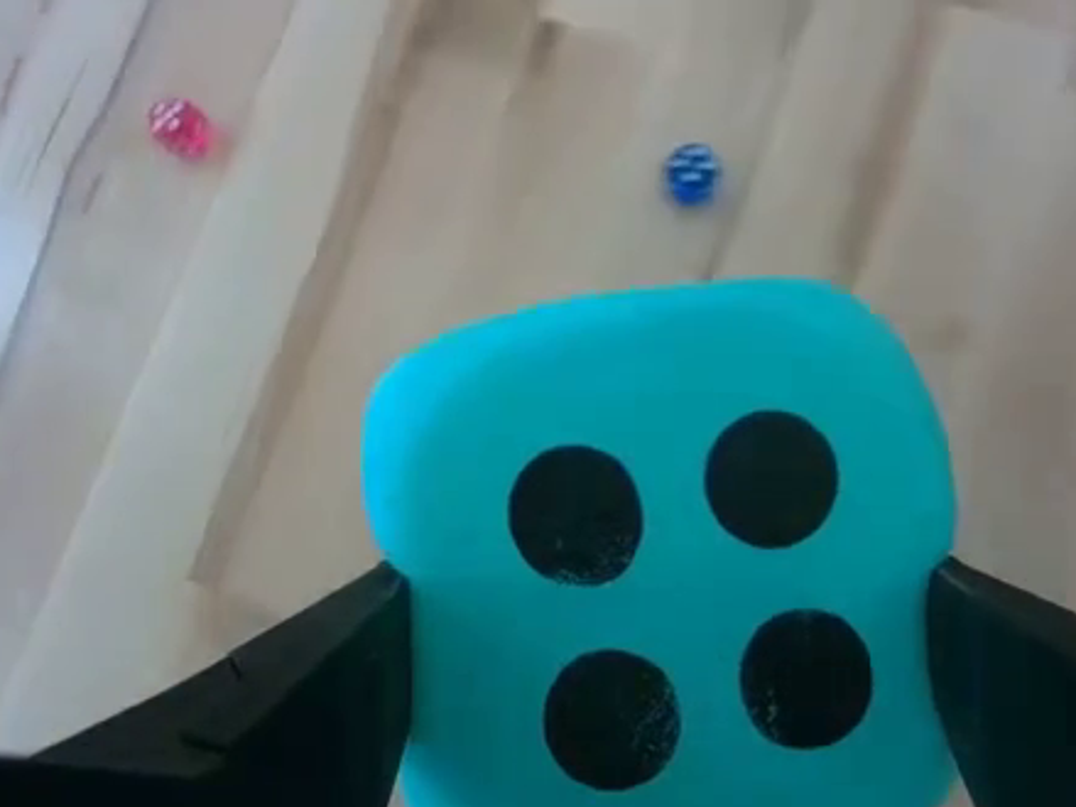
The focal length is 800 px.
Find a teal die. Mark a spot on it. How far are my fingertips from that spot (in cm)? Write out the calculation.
Where the fingertips would meet: at (676, 587), depth ≈ 11.0 cm
Teal die: at (658, 491), depth ≈ 10.0 cm
Ahead = object depth - fingertip depth = 10.0 - 11.0 = -1.0 cm
Right of the fingertips ≈ -0.3 cm
Down from the fingertips ≈ -1.4 cm
Straight-line distance = sqrt(ahead^2 + right^2 + down^2) = sqrt((-1.0)^2 + (-0.3)^2 + (-1.4)^2) = 1.7 cm
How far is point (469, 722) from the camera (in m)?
0.096
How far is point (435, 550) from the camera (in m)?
0.098
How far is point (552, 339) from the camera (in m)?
0.102
